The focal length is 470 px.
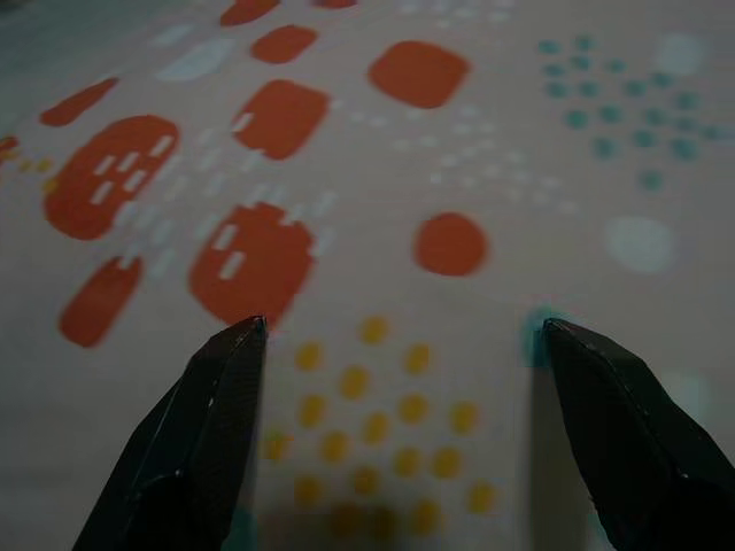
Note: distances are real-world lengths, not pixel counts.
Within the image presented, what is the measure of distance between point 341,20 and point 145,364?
0.425 ft

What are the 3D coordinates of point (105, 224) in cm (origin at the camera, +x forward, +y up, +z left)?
(13.1, 1.3, 7.4)

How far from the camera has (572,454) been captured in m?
0.095

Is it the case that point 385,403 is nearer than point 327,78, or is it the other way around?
point 385,403

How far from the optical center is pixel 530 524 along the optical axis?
3.92 inches

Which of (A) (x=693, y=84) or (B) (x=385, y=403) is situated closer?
(B) (x=385, y=403)

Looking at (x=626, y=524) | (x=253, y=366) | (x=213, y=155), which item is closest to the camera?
(x=626, y=524)

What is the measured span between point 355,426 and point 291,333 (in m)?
0.027

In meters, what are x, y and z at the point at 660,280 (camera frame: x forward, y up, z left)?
(0.122, -0.003, -0.077)

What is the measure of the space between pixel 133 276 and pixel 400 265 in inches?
2.79

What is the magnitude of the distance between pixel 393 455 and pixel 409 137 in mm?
90

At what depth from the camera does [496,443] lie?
0.344ft

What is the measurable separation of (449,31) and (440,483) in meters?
0.141

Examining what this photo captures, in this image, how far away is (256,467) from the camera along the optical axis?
106 millimetres

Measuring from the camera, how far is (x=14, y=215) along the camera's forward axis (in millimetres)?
134

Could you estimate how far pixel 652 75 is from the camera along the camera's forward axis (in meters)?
0.149

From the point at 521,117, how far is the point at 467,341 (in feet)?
0.245

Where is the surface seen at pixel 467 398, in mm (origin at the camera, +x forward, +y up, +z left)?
(108, -30, -23)

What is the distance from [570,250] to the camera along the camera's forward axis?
4.98 inches

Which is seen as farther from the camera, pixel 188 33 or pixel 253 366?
pixel 188 33

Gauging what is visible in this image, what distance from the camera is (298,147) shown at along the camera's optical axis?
0.476 ft

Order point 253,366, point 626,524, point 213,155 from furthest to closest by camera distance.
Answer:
point 213,155 → point 253,366 → point 626,524

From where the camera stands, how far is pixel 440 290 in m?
0.117
